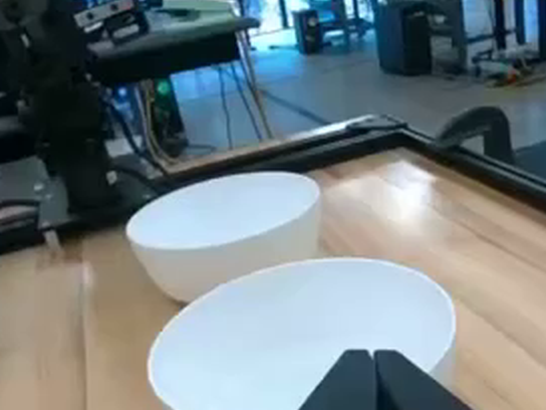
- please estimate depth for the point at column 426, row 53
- The point at column 426, row 53 appears at a camera distance of 189.1 in.
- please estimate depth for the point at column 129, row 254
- The point at column 129, row 254 appears at a camera distance of 25.5 in.
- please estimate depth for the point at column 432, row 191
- The point at column 432, row 191 appears at a camera distance of 25.8 in.
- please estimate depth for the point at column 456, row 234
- The point at column 456, row 234 appears at a camera distance of 21.7 in.
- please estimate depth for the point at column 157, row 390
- The point at column 157, row 390 appears at a camera distance of 12.0 in.
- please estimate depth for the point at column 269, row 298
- The point at column 269, row 298 appears at a camera distance of 15.4 in.
